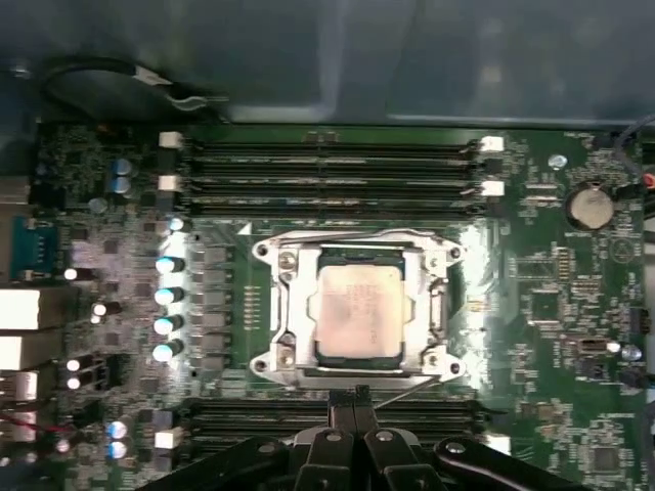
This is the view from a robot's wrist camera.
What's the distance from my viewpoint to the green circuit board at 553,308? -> 7.8 inches
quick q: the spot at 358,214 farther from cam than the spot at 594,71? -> Yes
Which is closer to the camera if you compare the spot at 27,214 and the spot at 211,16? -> The spot at 211,16
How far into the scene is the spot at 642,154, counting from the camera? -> 8.6 inches
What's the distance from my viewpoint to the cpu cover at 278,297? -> 7.6 inches
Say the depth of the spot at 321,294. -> 7.5 inches
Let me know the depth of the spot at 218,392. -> 7.7 inches
